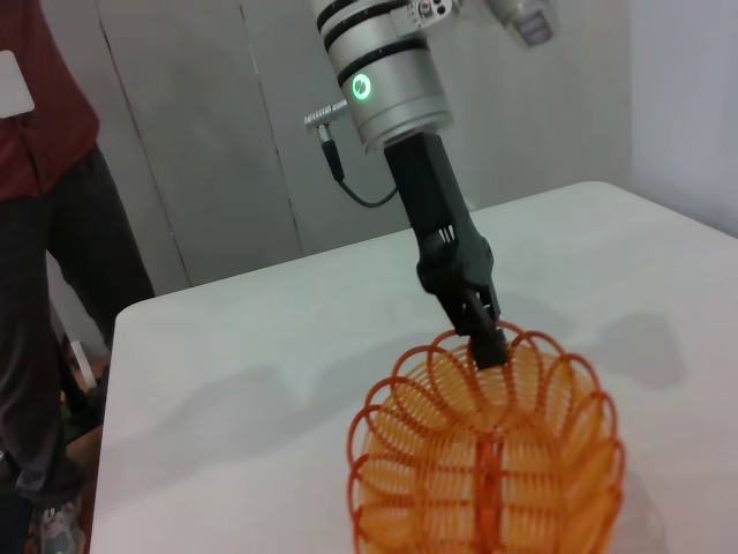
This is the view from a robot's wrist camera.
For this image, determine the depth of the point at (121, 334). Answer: I'd estimate 0.712 meters.
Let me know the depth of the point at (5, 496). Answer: Roughly 1.688 meters.
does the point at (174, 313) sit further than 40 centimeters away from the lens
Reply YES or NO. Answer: YES
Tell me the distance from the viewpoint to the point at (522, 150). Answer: Estimated at 1.225 meters.
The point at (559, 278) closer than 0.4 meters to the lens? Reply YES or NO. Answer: NO
